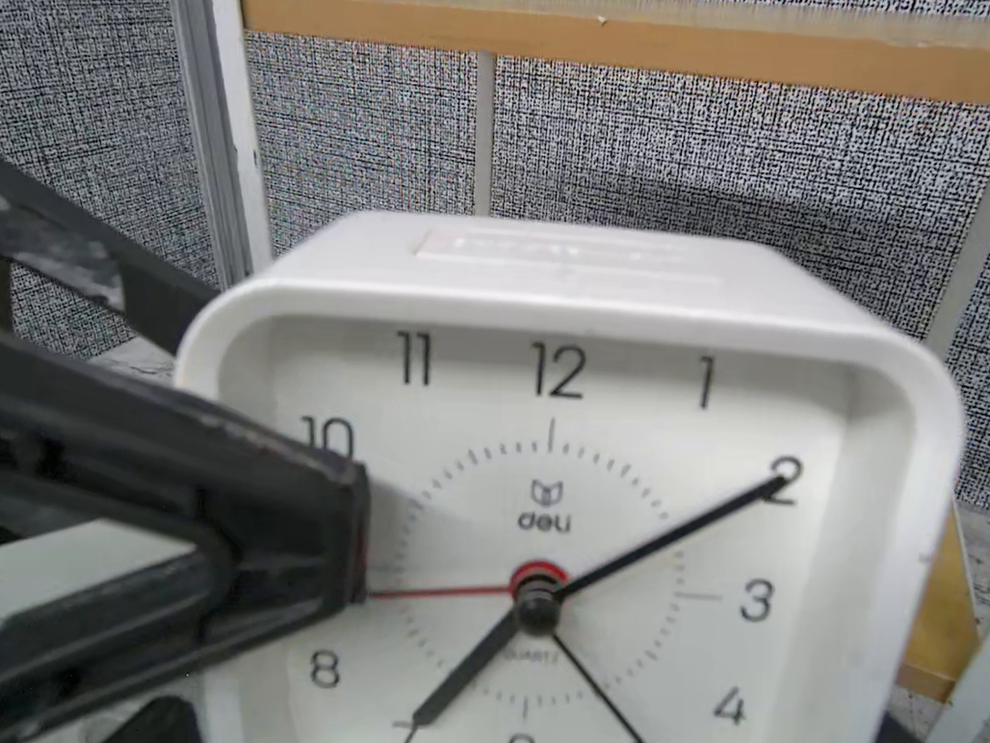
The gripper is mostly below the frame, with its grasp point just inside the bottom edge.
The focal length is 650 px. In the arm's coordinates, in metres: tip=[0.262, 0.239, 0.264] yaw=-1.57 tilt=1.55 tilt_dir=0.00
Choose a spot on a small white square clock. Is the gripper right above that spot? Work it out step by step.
Small white square clock: at (557, 568)
Spot straight below the gripper: (509, 737)
Offset right in the image ≈ 0.005 m
Offset up in the image ≈ 0.002 m
Image right, in the arm's axes = (cos(yaw), sin(yaw)) = (cos(-1.57), sin(-1.57)) = (0.001, -1.000)
Image up, in the arm's axes = (-sin(yaw), cos(yaw)) = (1.000, 0.001)
Move = offset right × image right + offset up × image up = 0.005 × (0.001, -1.000) + 0.002 × (1.000, 0.001) = (0.002, -0.005) m
Goal = tip + move = (0.262, 0.239) + (0.002, -0.005) = (0.264, 0.234) m
Distance to move = √(0.002² + (-0.005)²) = 0.005 m
Lined up (within 0.02 m)? 0.005 < 0.02, so yes
